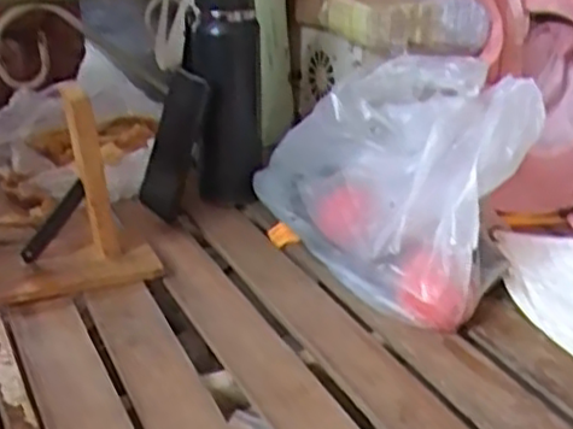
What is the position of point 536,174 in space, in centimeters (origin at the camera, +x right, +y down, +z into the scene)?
(31.9, -5.2, 105.5)

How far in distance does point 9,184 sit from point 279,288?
0.390 m

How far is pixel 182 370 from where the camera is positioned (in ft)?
2.203

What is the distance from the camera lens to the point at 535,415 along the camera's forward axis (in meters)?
0.647

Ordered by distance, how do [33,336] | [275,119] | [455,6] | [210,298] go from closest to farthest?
[33,336], [210,298], [455,6], [275,119]

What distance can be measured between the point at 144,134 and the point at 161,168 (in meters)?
0.117

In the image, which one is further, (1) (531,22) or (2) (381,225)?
(1) (531,22)

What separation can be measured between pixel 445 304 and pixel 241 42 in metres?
0.453

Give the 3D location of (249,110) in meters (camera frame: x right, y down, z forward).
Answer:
(-0.048, -0.135, 1.062)

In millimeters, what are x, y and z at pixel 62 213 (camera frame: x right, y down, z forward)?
(-225, -1, 818)

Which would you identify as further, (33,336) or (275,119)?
(275,119)

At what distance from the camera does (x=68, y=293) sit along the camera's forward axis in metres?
0.769

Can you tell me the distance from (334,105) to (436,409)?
347 millimetres

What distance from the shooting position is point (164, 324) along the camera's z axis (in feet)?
2.388

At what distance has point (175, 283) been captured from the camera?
82.7cm

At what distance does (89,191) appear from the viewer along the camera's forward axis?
2.819ft

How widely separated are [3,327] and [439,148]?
42.7cm

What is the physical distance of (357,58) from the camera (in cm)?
109.5

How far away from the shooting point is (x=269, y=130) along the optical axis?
1.140 metres

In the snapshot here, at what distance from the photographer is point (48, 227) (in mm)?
818

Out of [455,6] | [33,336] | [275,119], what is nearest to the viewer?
[33,336]

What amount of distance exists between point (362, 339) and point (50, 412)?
0.946ft

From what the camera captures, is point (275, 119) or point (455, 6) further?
point (275, 119)
